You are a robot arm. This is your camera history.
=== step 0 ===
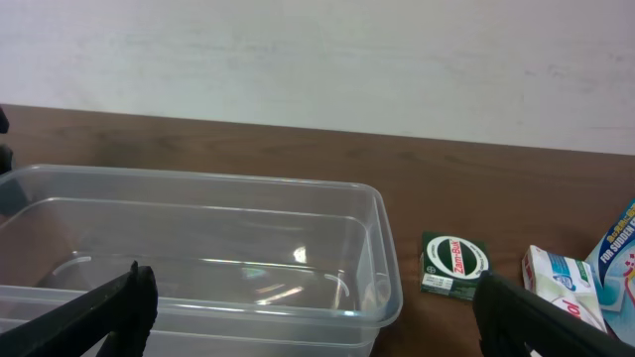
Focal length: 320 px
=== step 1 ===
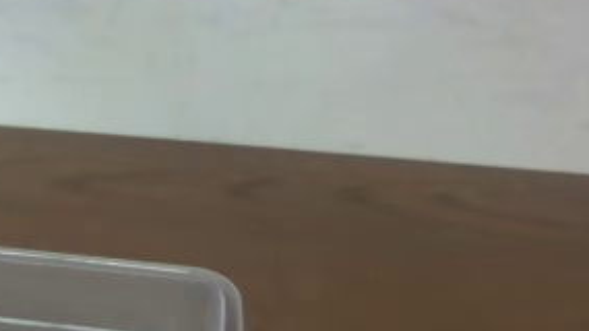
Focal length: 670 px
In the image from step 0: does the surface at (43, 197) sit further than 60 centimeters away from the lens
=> no
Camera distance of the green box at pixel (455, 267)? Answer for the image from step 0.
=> approximately 29.3 centimeters
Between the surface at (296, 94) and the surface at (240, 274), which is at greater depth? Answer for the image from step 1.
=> the surface at (296, 94)
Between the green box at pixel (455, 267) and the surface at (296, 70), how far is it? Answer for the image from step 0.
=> approximately 40.5 centimeters
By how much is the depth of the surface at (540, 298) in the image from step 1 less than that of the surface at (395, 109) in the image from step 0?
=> 11.3 centimeters
